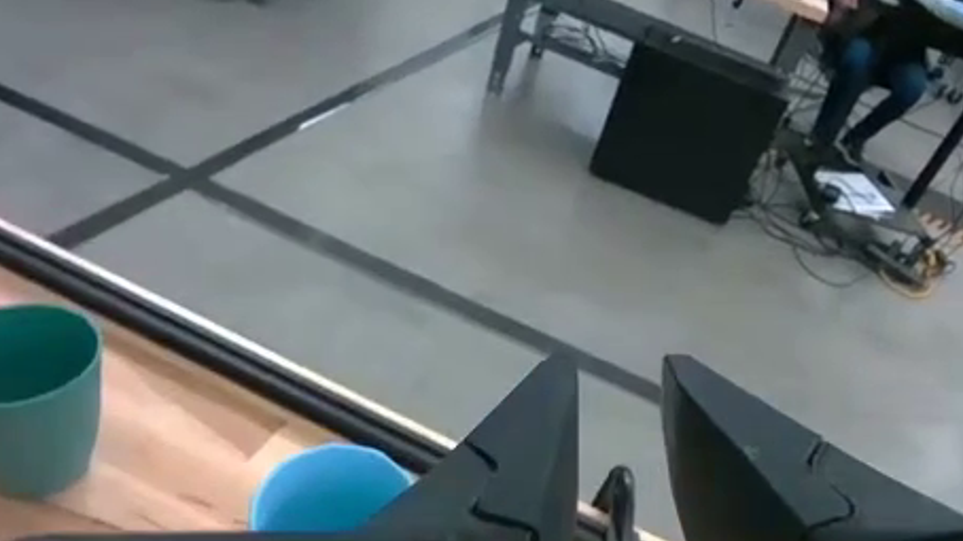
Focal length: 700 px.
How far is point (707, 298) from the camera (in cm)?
231.7
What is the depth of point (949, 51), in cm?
264.8
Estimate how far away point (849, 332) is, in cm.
239.8
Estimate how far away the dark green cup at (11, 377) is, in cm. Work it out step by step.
True span ≈ 11.2 cm
Edge pixels: (11, 306), (11, 495)
Span in pixels = 495 − 306 = 189 px
Depth = focal length × true span ÷ span in pixels = 700 × 11.2 ÷ 189 = 41.5 cm
